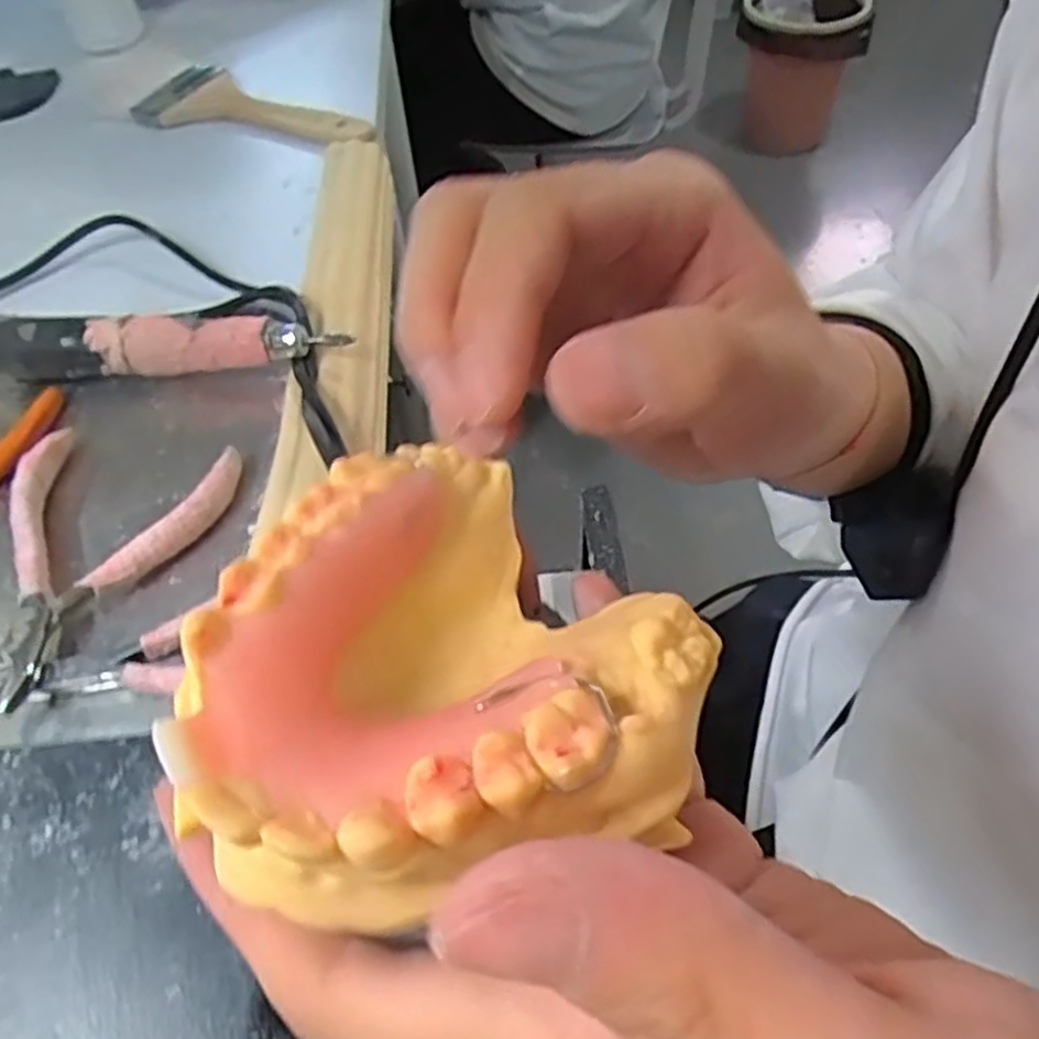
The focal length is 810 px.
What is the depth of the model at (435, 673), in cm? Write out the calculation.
Edges: (152, 730), (697, 730)
True size ≈ 7.8 cm
Size in pixels = 697 - 152 = 545 px
Depth = focal length × true size / size in pixels = 810 × 7.8 / 545 = 11.6 cm
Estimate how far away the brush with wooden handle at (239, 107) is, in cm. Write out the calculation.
Edges: (129, 108), (376, 135)
True size ≈ 15.8 cm
Size in pixels = √((376 - 129)² + (135 - 108)²) = 248 px
Depth = focal length × true size / size in pixels = 810 × 15.8 / 248 = 51.6 cm
